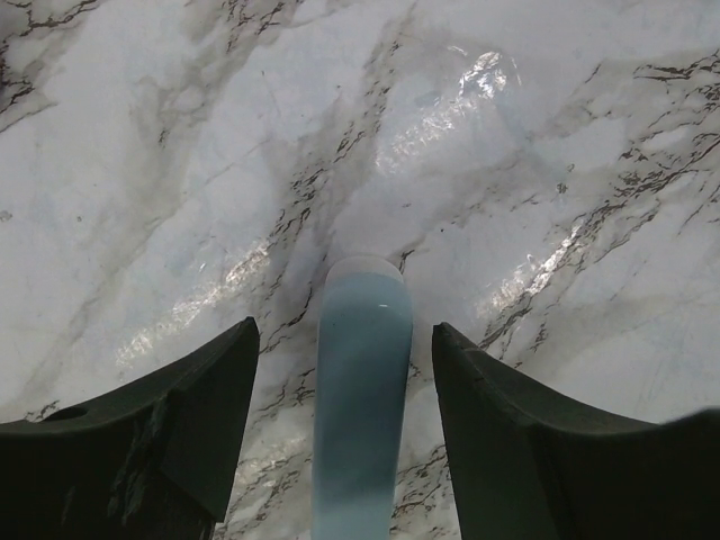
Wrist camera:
the surface at (216, 469) depth estimate	10.9 centimetres
the surface at (388, 122) camera range	16.3 centimetres
the surface at (649, 320) z distance from camera	17.7 centimetres
camera-to-surface at (110, 253) distance	17.0 centimetres
